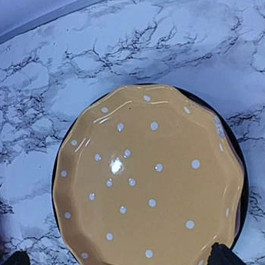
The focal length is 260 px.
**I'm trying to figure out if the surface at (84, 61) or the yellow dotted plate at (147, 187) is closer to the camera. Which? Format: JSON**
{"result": "yellow dotted plate at (147, 187)"}

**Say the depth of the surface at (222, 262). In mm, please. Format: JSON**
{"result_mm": 84}

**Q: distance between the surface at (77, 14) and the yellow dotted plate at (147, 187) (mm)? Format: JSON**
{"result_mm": 295}

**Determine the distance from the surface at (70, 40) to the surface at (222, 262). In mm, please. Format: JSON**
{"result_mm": 369}

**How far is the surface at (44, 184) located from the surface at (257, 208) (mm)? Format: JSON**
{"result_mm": 274}

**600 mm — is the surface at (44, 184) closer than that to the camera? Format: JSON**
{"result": true}

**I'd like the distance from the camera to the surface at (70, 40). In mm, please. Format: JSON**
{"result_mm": 376}

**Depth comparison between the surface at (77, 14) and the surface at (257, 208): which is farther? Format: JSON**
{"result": "surface at (77, 14)"}

